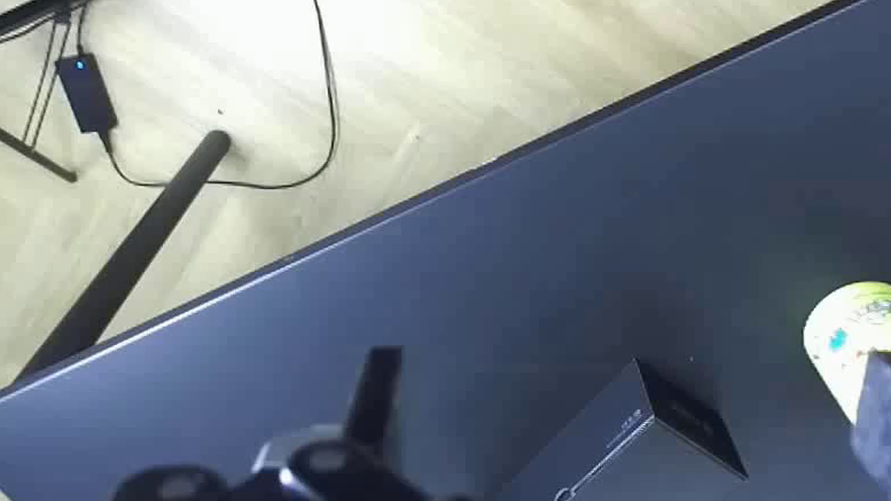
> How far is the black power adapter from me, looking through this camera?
50.2 in
